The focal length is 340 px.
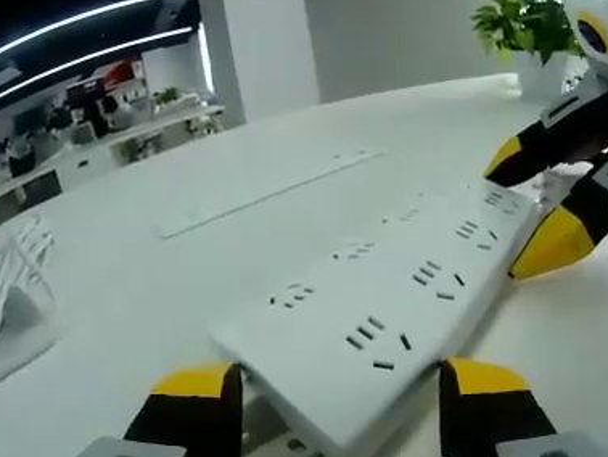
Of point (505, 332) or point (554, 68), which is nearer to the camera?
point (505, 332)

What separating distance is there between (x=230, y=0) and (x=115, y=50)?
9.423 ft

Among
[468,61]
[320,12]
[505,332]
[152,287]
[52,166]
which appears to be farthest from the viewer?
[320,12]

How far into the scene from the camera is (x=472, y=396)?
0.250ft

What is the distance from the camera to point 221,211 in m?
0.368

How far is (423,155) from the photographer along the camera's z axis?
1.344 feet

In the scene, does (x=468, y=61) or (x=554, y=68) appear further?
(x=468, y=61)

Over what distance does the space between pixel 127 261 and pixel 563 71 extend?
0.920 meters

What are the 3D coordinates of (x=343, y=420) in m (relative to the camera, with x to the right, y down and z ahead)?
(0.011, 0.058, 0.090)

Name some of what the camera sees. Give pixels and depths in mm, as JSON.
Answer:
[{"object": "long white power strip", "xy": [398, 293], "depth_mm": 133}, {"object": "flat flush cover strip", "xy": [269, 189], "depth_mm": 398}, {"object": "potted plant", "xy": [529, 20], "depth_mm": 553}]

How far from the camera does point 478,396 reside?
7.5cm

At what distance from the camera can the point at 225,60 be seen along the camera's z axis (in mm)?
2588

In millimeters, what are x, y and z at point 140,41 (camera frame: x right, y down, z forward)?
(-2503, -2710, 4086)

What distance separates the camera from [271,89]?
2729 millimetres

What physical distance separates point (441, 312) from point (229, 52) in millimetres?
2871

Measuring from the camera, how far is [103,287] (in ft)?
0.870

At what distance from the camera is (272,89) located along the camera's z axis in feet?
8.973

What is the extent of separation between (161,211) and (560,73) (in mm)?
871
